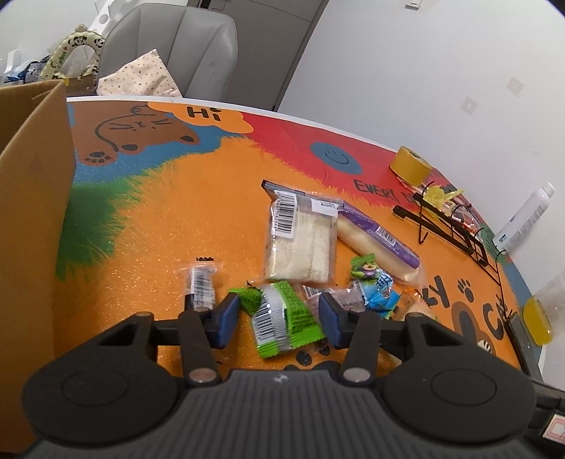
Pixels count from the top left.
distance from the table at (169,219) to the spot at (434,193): 0.424 metres.
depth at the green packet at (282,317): 0.140 metres.
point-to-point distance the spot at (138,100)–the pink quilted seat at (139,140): Not visible.
